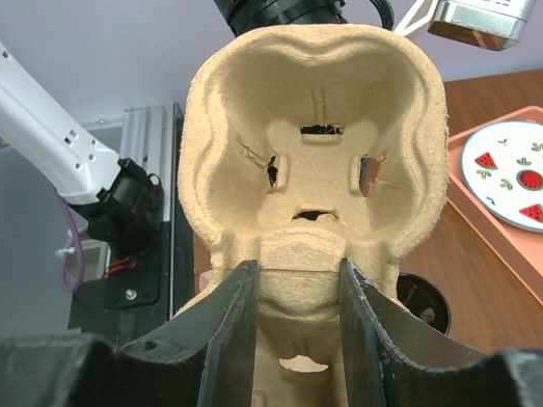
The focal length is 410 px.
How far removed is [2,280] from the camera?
588mm

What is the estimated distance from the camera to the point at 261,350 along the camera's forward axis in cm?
16.1

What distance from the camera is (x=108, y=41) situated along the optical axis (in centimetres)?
67.1

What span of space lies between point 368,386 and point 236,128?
12.1 centimetres

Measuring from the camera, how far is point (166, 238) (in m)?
0.60

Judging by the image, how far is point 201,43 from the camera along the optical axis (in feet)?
2.26

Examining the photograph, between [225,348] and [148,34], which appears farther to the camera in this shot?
[148,34]

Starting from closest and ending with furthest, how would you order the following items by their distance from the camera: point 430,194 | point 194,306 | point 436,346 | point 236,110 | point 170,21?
1. point 436,346
2. point 194,306
3. point 430,194
4. point 236,110
5. point 170,21

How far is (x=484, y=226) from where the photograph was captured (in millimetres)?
541

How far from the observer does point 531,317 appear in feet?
1.57

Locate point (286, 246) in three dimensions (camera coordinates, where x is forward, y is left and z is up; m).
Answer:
(0.147, -0.005, -0.016)

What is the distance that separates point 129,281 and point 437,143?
0.50 m

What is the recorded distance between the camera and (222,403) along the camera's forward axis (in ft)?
0.25

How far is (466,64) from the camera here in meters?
0.77

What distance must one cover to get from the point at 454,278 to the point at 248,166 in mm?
438

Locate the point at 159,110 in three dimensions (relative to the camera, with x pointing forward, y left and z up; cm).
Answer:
(77.3, 20.4, 17.0)

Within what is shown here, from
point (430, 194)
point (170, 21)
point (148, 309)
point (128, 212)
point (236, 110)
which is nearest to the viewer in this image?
point (430, 194)

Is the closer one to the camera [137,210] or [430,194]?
[430,194]

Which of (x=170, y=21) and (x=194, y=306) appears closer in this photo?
(x=194, y=306)

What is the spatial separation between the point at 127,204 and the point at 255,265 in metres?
0.39

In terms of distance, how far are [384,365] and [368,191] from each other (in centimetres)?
12.2

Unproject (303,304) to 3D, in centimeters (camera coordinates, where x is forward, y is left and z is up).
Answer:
(14.4, -1.2, -3.6)

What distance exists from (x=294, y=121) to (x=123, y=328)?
437 millimetres
